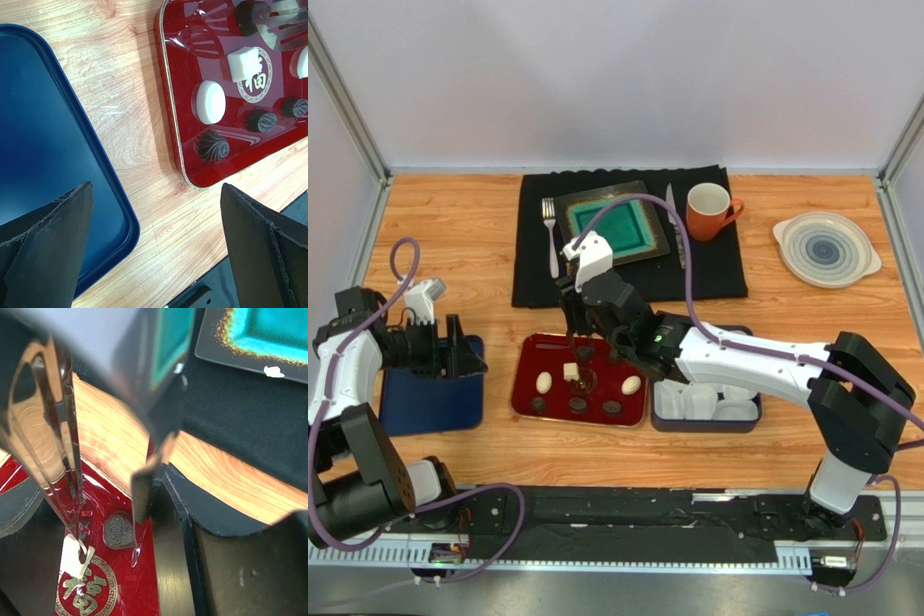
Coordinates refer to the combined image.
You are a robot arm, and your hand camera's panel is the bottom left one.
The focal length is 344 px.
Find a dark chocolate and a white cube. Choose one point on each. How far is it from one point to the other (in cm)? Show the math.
Dark chocolate: pixel (119, 529), depth ~ 27.3 cm
White cube: pixel (74, 557), depth ~ 27.3 cm
Offset in the image plane ~ 4.2 cm
Depth offset = 27.3 - 27.3 = 0.0 cm
Distance = sqrt(offset in the image plane**2 + depth offset**2) = sqrt(4.2**2 + 0.0**2) = 4.2 cm
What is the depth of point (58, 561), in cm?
11.8
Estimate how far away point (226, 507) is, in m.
0.087
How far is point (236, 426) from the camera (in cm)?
29.5
